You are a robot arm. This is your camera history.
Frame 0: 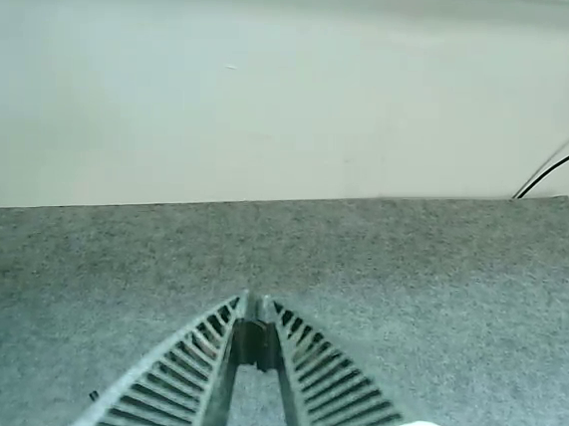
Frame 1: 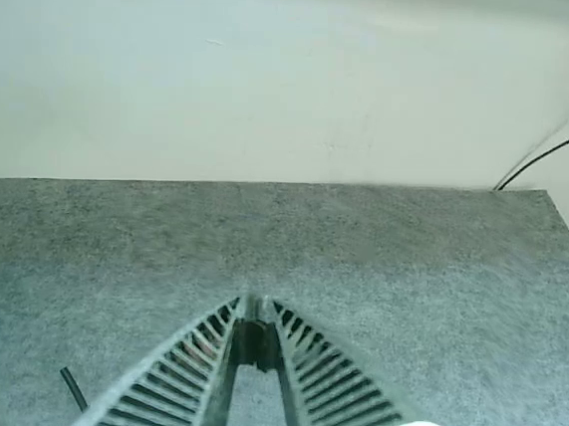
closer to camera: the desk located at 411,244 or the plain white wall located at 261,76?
The plain white wall is the nearer one.
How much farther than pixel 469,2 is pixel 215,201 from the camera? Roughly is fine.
Looks like 108mm.
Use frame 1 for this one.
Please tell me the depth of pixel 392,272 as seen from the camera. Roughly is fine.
405mm.
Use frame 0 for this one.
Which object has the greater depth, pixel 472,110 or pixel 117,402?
Pixel 472,110, by depth.
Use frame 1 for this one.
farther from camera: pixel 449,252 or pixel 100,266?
I think pixel 449,252.
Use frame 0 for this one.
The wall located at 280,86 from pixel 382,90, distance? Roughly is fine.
approx 81mm
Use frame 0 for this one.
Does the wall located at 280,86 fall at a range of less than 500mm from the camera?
Yes
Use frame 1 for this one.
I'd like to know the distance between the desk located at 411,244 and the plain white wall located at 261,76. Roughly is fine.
I'd say 210mm.
